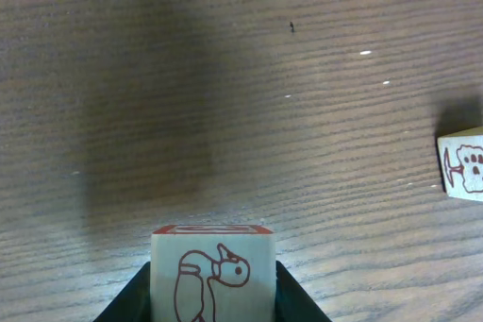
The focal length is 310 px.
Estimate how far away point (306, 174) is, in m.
0.15
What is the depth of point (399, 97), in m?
0.15
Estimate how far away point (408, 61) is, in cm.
15.1
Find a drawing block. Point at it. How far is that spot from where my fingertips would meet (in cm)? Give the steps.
Where the fingertips would meet: at (207, 279), depth: about 9.5 cm
Drawing block: at (213, 260), depth: about 7.6 cm
Forward = object depth - fingertip depth = 7.6 - 9.5 = -1.9 cm
Right of the fingertips: about 0.2 cm
Down from the fingertips: about -1.2 cm
Straight-line distance = sqrt(forward^2 + right^2 + down^2) = sqrt((-1.9)^2 + 0.2^2 + (-1.2)^2) = 2.3 cm
